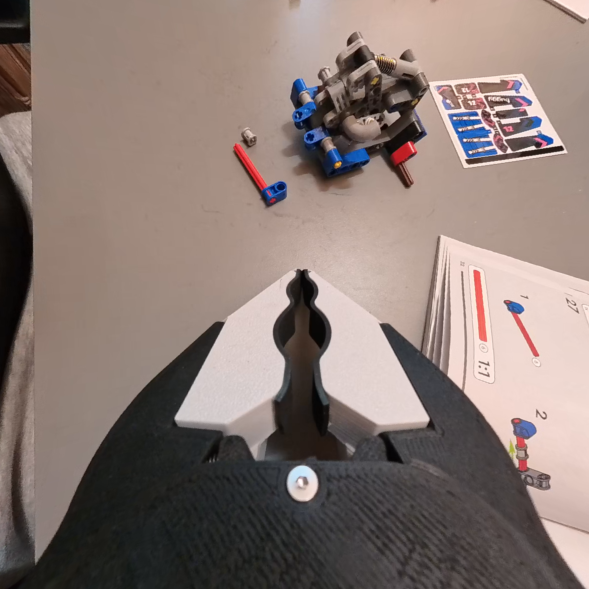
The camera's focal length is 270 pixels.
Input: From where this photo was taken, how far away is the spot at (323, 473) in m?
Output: 0.051
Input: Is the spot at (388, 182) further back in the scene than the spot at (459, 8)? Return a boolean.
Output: false
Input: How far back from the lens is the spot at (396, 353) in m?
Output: 0.081
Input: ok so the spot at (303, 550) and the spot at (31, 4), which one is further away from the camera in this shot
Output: spot at (31, 4)
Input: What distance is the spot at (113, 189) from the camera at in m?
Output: 0.165
